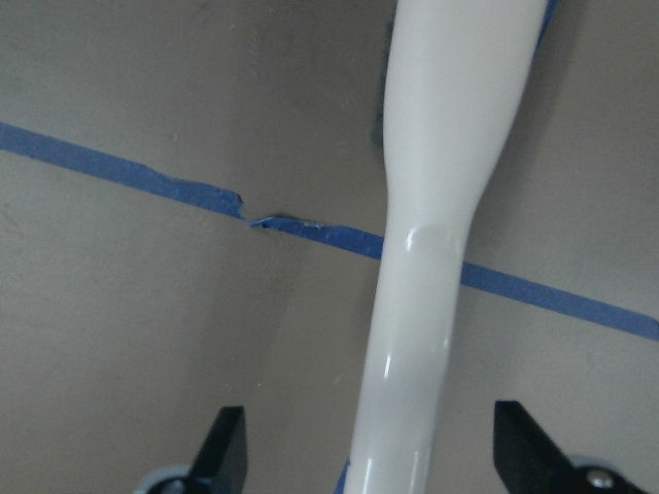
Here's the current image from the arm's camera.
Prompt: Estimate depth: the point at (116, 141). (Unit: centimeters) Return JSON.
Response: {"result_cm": 18.0}

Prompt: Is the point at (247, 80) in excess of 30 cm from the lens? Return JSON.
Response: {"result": false}

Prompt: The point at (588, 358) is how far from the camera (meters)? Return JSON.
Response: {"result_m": 0.215}

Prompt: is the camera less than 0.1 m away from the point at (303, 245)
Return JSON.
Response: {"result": false}

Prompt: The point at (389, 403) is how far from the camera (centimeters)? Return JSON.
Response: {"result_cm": 13.7}

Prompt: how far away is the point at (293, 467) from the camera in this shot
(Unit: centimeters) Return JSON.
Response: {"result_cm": 22.8}

